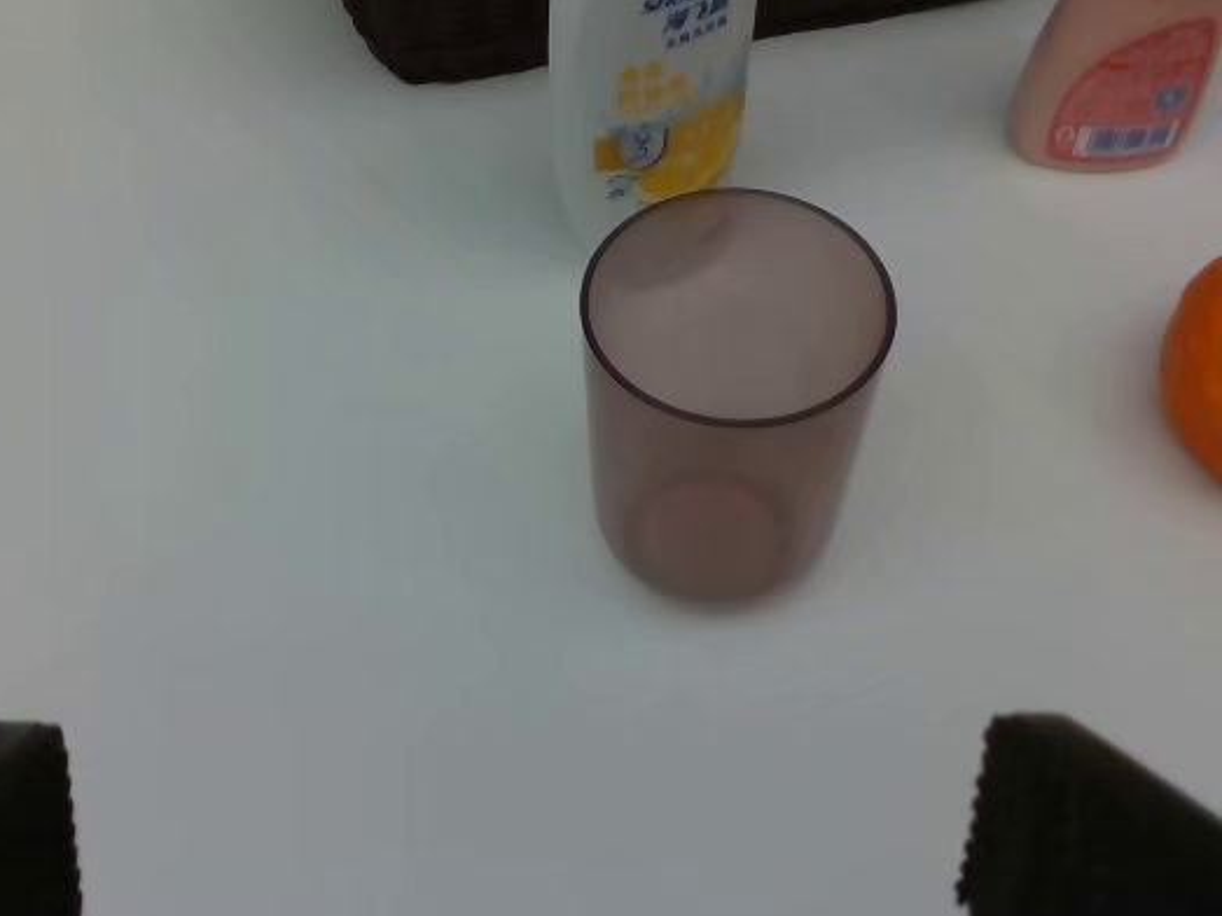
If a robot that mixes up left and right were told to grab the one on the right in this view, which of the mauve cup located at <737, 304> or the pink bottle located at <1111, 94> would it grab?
The mauve cup
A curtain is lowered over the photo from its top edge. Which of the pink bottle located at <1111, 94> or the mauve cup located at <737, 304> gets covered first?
The pink bottle
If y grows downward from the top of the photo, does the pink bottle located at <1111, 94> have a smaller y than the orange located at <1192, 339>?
Yes
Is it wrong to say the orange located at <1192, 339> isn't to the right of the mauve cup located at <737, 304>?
Yes
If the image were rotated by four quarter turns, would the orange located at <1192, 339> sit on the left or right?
Right
